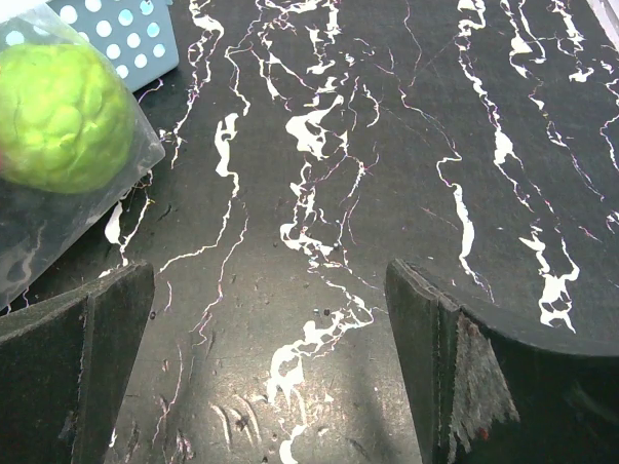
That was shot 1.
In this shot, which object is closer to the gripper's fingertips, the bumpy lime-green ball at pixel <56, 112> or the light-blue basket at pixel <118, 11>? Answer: The bumpy lime-green ball
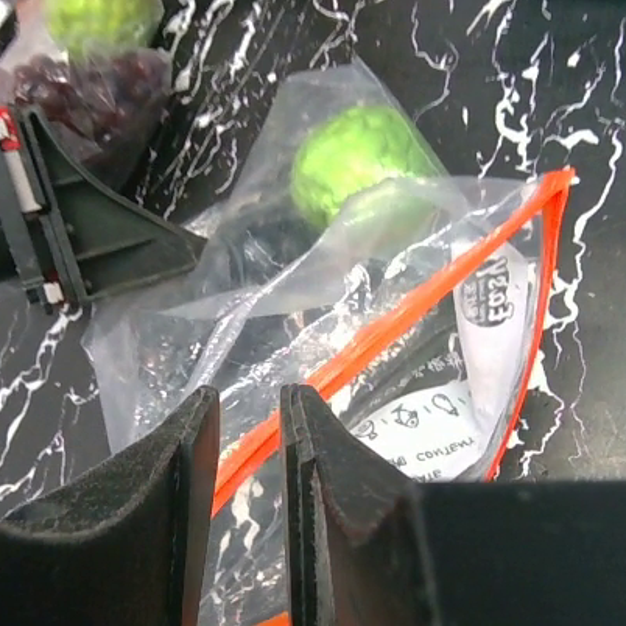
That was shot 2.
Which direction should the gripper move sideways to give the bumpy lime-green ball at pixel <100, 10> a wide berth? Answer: Right
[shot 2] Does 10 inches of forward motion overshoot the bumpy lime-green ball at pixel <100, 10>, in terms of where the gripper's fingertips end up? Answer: No
